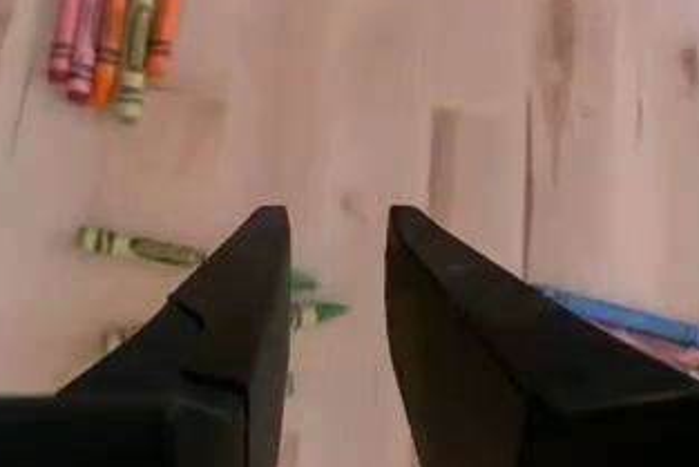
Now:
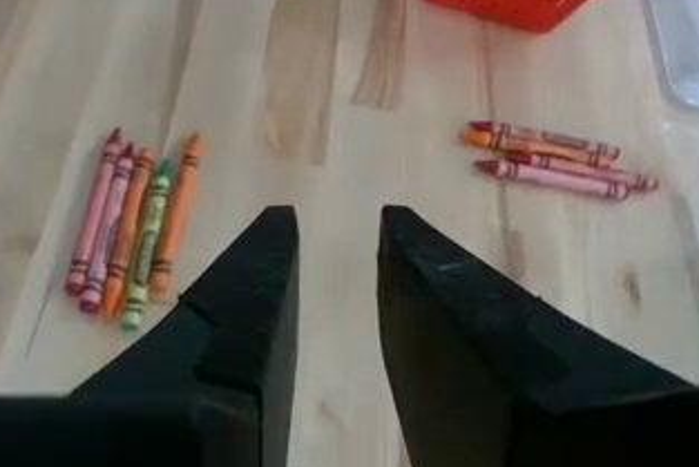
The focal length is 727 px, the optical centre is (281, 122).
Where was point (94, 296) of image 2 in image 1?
[83, 84]
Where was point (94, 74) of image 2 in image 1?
out of view
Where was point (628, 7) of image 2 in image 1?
out of view
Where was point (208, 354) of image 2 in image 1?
on the gripper
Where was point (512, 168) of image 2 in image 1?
out of view
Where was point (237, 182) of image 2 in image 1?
out of view
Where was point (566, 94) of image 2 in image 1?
out of view
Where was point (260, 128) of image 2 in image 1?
out of view
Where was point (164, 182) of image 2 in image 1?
out of view
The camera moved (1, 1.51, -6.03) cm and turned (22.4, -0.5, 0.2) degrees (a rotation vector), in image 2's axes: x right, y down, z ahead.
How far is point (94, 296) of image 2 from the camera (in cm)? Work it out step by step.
In image 1: (83, 84)
Lens distortion: small
With the camera's turn undone = (83, 84) rotated by (-22.4, 0.5, -0.2) degrees = (79, 379)
Shift in y = 379 - 296 = 83 px
Pixels from centre = 379 - 122 = 257 px
Depth = (focal length * move down - pixels from centre * move ahead) / shift = (727 * 1.51 - 257 * (-6.03)) / 83 = (1097.77 - (-1549.71)) / 83 = 2647.48 / 83 = 31.9 cm
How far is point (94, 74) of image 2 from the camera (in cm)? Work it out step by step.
In image 1: out of view, so can't triangulate
Depth ~ 40.1 cm
